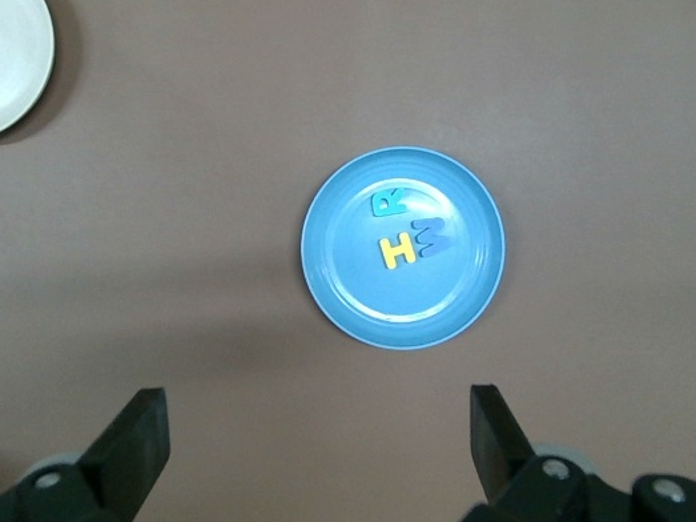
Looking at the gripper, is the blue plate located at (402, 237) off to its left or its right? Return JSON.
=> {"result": "right"}
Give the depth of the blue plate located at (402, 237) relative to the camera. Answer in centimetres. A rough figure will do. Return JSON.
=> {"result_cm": 52}
